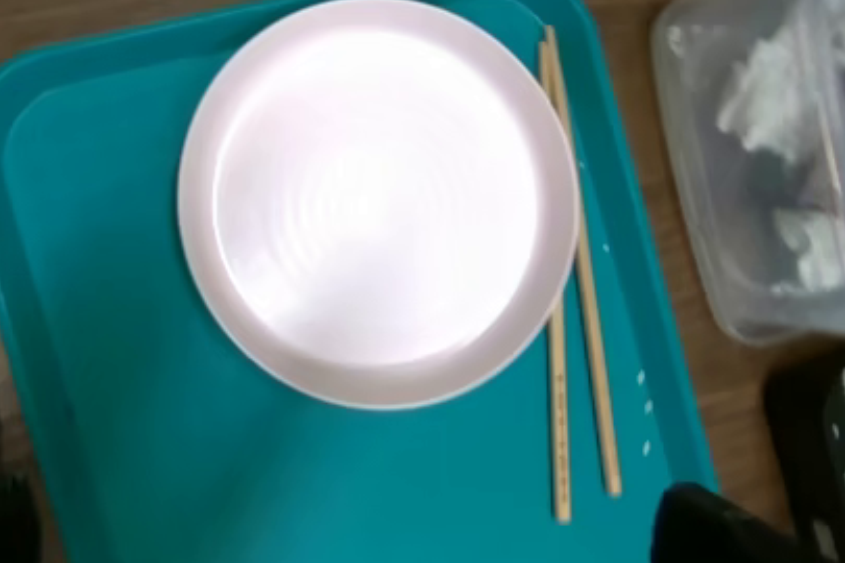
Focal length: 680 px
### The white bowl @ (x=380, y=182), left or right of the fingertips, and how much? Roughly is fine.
15 mm to the right.

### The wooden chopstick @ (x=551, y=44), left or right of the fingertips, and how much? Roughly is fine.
103 mm to the right.

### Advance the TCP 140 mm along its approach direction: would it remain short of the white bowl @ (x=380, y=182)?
Yes.

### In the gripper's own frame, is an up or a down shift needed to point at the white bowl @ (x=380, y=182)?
Down.

